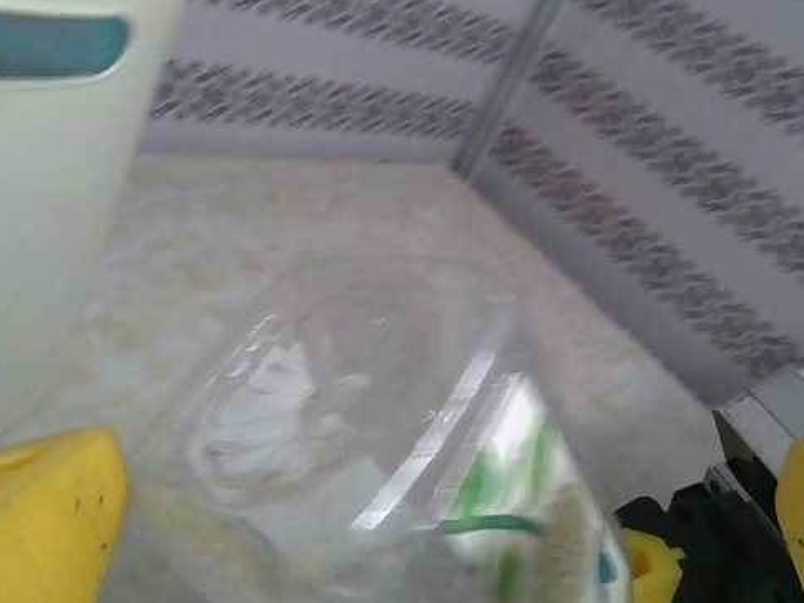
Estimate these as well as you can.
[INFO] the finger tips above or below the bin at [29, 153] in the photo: below
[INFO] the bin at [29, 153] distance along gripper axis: 18 centimeters
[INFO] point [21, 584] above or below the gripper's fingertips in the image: below
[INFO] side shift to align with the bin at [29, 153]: left by 17 centimeters
